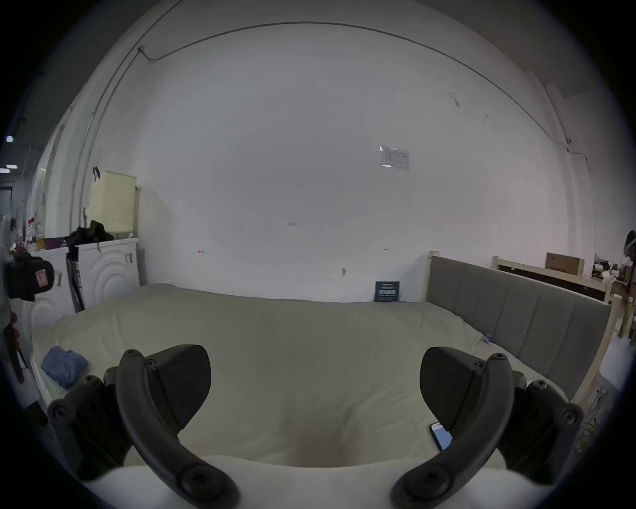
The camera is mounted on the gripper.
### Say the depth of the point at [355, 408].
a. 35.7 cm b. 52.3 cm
a

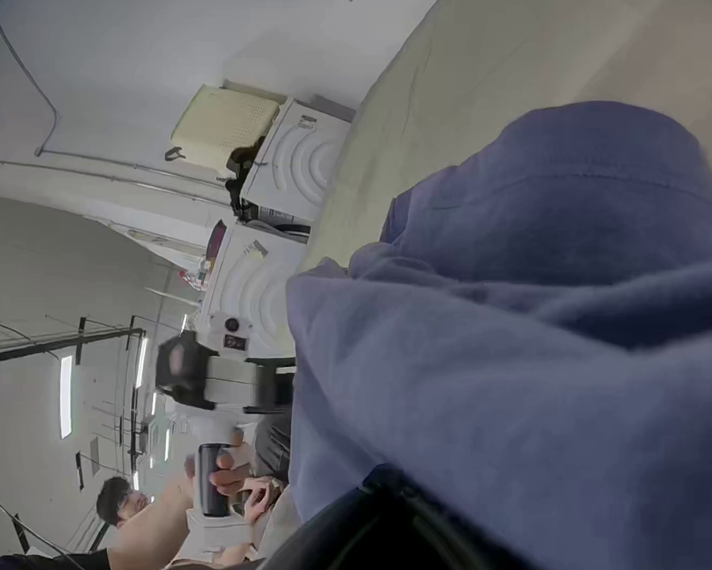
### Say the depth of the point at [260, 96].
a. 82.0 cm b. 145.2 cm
b

